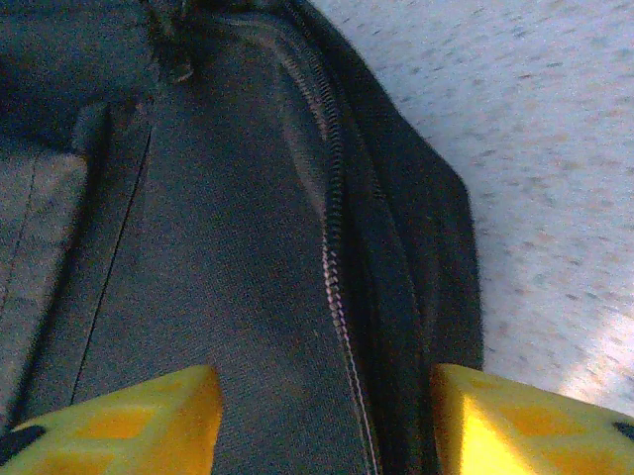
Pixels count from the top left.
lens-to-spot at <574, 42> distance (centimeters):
14.0
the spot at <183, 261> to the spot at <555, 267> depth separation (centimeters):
3.2
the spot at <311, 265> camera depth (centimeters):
15.2
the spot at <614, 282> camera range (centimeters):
13.0
